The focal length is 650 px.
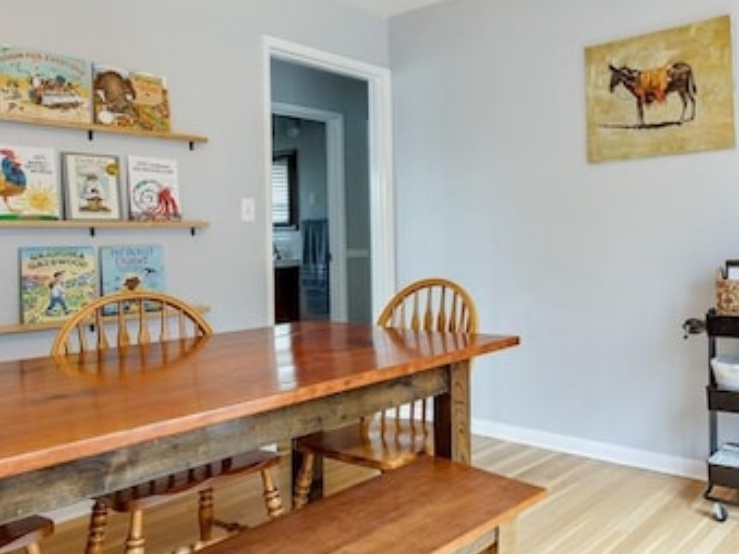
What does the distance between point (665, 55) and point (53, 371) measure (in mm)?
2463

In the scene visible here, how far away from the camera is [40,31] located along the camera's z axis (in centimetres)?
271

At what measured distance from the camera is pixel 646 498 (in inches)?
94.5

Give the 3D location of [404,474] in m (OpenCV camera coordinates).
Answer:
(0.10, 0.50, 1.65)

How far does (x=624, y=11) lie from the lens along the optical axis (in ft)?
8.97

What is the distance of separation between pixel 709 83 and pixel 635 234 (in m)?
0.70

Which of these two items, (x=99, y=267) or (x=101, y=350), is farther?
(x=99, y=267)

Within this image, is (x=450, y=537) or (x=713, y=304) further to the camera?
(x=713, y=304)

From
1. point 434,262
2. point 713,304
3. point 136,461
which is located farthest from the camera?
point 434,262

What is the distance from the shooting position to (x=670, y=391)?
263 cm

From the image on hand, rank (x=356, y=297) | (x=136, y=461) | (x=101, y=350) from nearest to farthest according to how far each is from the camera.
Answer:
(x=136, y=461) → (x=101, y=350) → (x=356, y=297)

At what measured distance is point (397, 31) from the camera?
3.77 metres

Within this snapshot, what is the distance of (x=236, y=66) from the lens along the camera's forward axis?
10.5 ft

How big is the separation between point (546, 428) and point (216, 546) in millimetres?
2144

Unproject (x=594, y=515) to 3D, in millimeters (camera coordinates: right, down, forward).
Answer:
(834, 886, 2296)

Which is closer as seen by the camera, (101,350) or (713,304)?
(101,350)

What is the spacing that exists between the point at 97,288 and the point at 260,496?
1045mm

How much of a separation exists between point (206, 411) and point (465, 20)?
9.45 ft

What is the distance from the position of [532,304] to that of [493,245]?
38 centimetres

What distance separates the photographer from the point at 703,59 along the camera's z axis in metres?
2.47

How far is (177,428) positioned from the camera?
3.56 feet

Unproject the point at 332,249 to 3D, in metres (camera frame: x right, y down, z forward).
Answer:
(-0.26, -0.22, 5.45)

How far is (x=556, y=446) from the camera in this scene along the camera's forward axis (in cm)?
309
